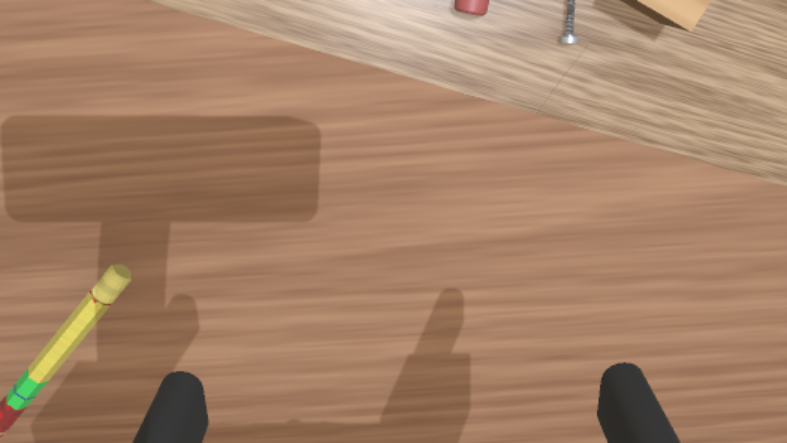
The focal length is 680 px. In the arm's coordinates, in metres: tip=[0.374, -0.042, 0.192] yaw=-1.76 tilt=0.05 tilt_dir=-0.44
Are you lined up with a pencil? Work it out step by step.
Pencil: pixel (38, 374)
Going straight down, the gripper lands at: (392, 187)
Error right in the image ≈ -0.139 m
Error up in the image ≈ -0.070 m
Image right, in the arm's axes = (cos(yaw), sin(yaw)) = (cos(-1.76), sin(-1.76)) = (-0.188, -0.982)
Image up, in the arm's axes = (-sin(yaw), cos(yaw)) = (0.982, -0.188)
Move = error right × image right + error up × image up = -0.139 × (-0.188, -0.982) + (-0.070) × (0.982, -0.188) = (-0.043, 0.150) m
Target = tip + move = (0.374, -0.042) + (-0.043, 0.150) = (0.331, 0.108) m
Distance to move = √((-0.043)² + 0.150²) = 0.156 m
Lined up (within 0.02 m)? 0.156 ≥ 0.02, so no
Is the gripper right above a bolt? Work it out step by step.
Bolt: pixel (570, 8)
Going straight down, the gripper lands at: (392, 187)
Error right in the image ≈ 0.060 m
Error up in the image ≈ 0.062 m
Image right, in the arm's axes = (cos(yaw), sin(yaw)) = (cos(-1.76), sin(-1.76)) = (-0.188, -0.982)
Image up, in the arm's axes = (-sin(yaw), cos(yaw)) = (0.982, -0.188)
Move = error right × image right + error up × image up = 0.060 × (-0.188, -0.982) + 0.062 × (0.982, -0.188) = (0.050, -0.071) m
Target = tip + move = (0.374, -0.042) + (0.050, -0.071) = (0.424, -0.113) m
Distance to move = √(0.050² + (-0.071)²) = 0.087 m
Lined up (within 0.02 m)? 0.087 ≥ 0.02, so no
